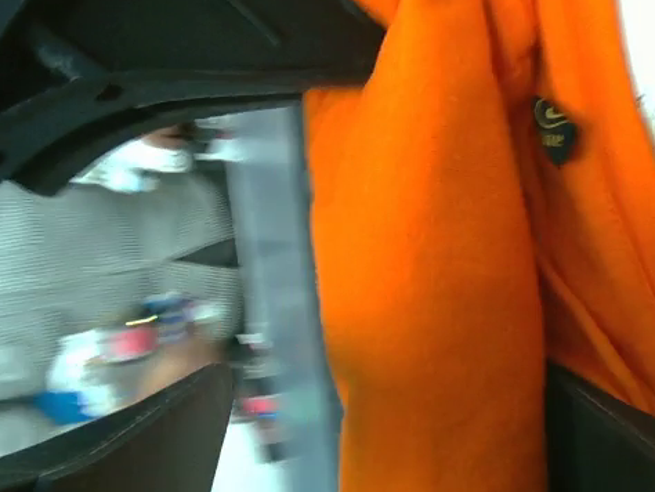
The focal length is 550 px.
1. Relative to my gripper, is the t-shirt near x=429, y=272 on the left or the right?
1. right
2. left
1
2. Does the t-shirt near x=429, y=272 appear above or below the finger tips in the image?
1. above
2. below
1
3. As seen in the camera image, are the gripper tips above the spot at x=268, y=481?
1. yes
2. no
1
